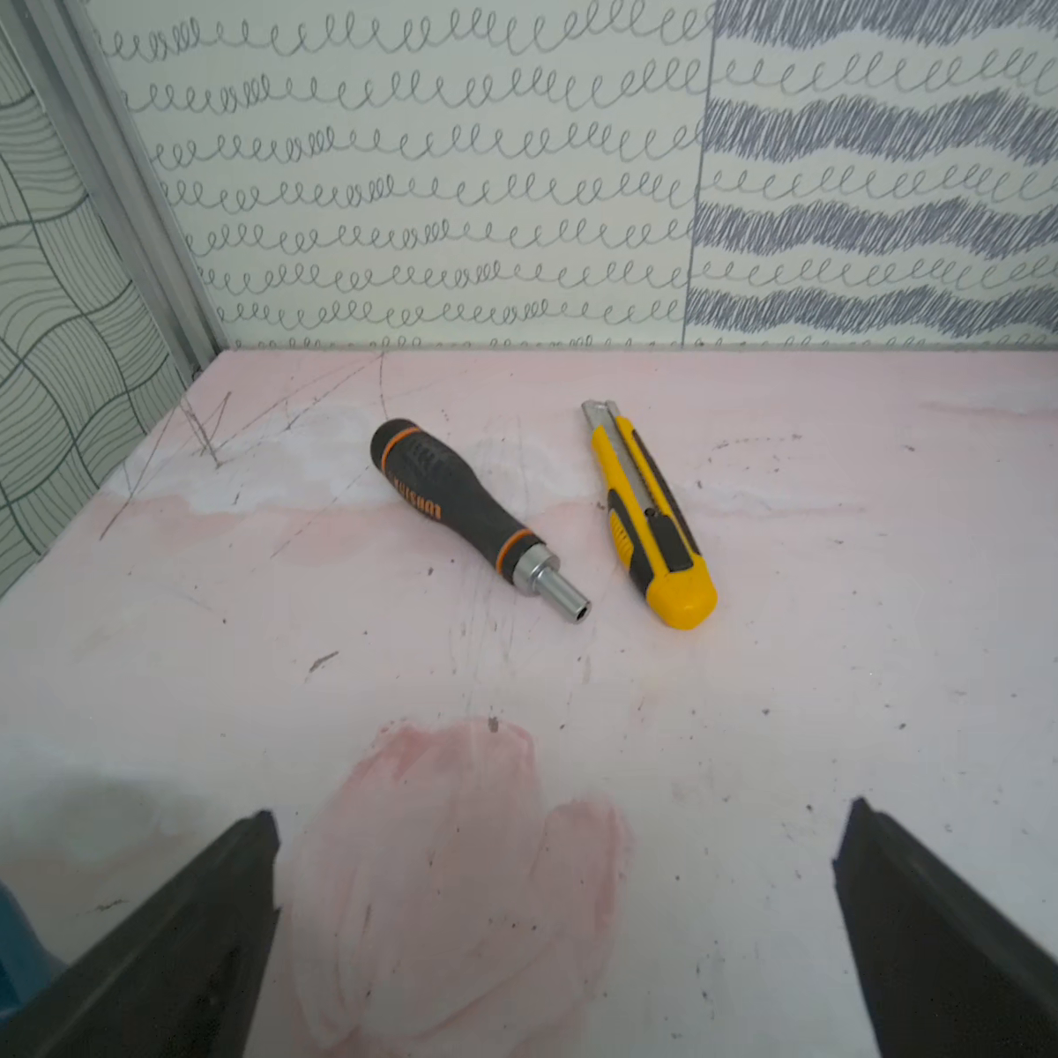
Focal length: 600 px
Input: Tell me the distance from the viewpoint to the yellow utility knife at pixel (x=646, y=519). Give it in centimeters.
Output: ~28.8 centimeters
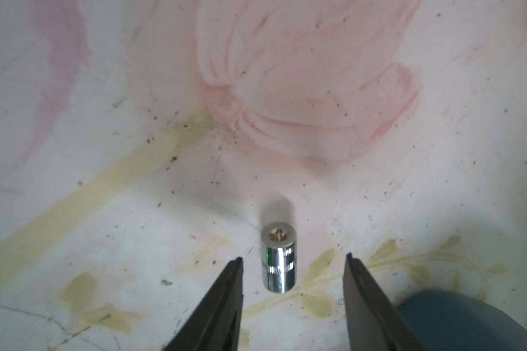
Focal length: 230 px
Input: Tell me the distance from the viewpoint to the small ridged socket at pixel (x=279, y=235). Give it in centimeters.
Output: ~11.4 centimeters
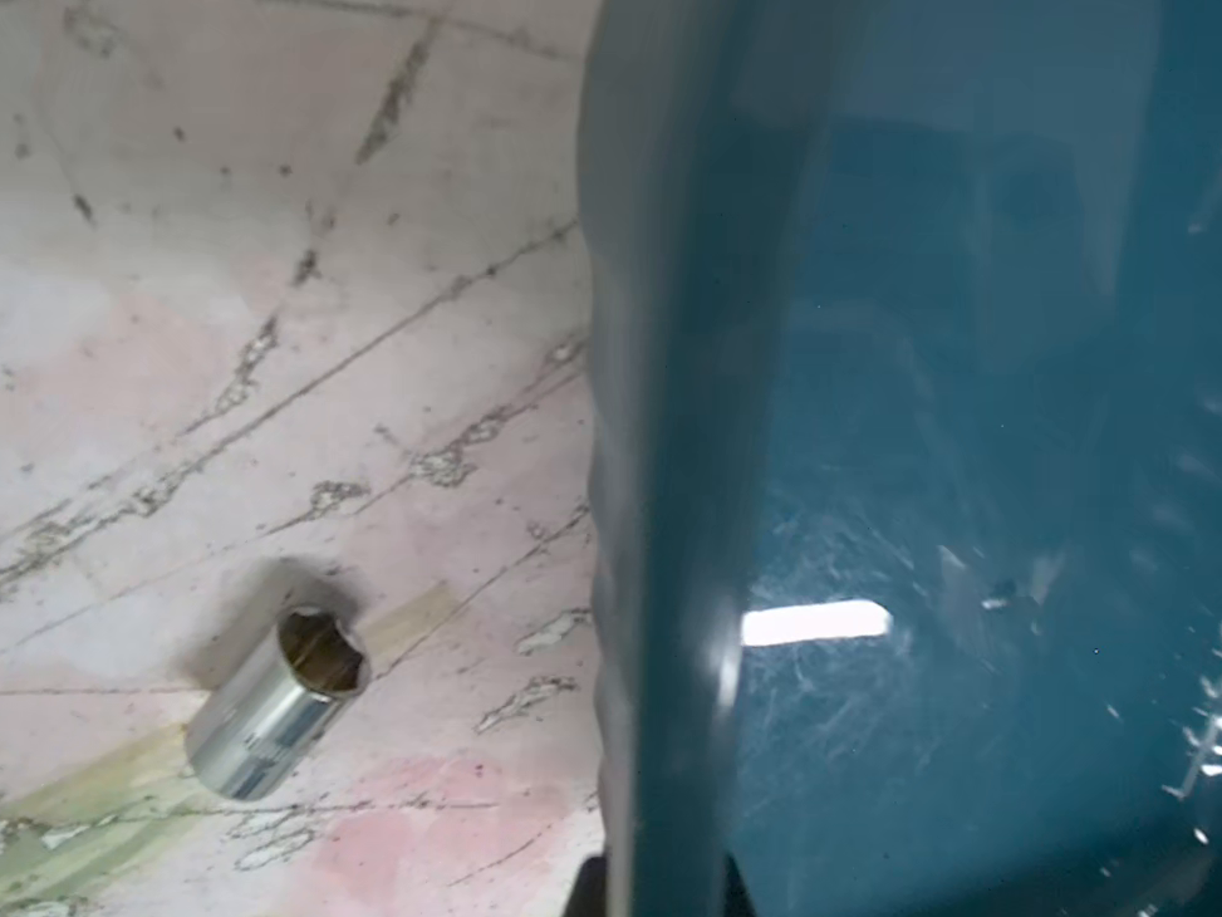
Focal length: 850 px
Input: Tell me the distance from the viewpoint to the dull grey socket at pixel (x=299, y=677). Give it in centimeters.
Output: ~12.8 centimeters
